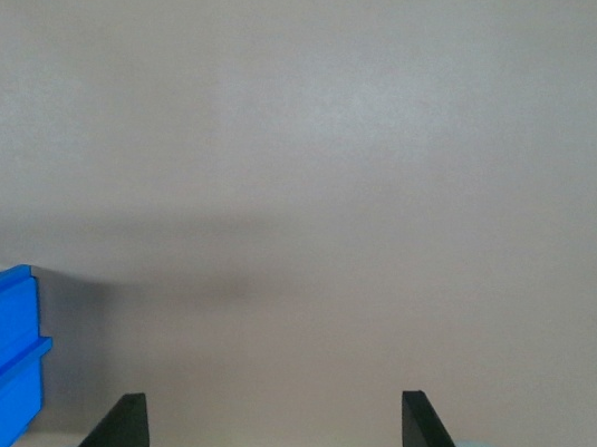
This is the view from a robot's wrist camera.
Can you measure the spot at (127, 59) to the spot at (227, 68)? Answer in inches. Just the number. 5.5
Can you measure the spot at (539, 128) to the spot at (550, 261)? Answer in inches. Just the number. 8.0
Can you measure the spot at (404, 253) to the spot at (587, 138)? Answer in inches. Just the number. 12.3
